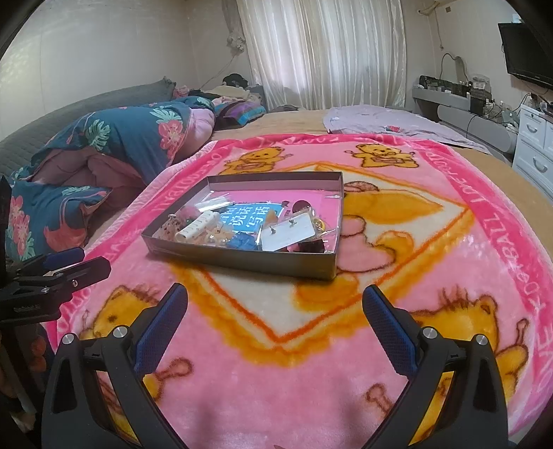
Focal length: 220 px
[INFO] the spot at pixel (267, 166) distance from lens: 559 mm
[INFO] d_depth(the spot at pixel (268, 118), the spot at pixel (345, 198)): 1026 mm
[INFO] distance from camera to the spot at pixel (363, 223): 310 mm
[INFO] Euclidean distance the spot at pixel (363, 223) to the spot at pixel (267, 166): 331 mm
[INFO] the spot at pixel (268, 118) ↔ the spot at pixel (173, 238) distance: 1348 mm
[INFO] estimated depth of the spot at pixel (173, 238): 307 mm
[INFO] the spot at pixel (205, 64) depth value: 2227 mm
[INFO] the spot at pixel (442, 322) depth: 151 mm
